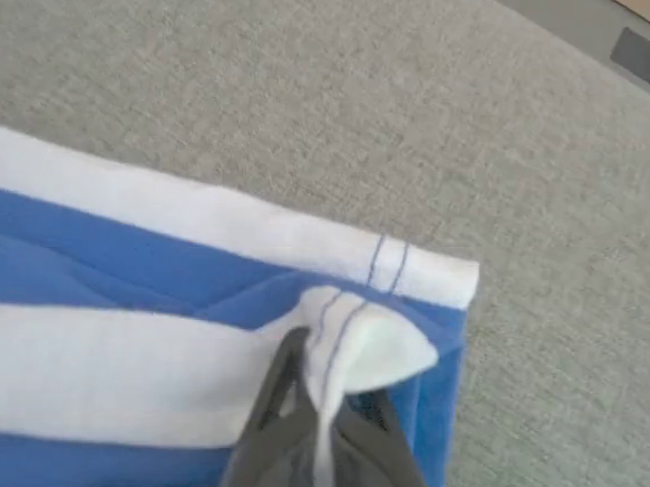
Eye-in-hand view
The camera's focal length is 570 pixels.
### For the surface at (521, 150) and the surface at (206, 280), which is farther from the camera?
surface at (521, 150)

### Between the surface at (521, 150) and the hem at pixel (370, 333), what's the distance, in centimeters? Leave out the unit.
7.8

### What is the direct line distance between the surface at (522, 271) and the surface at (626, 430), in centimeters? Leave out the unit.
4.0

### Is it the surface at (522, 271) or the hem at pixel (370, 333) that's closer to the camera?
hem at pixel (370, 333)

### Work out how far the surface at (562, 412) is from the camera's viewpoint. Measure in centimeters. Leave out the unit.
12.0

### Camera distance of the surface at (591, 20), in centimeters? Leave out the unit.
63.6

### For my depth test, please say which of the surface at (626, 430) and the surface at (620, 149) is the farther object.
surface at (620, 149)

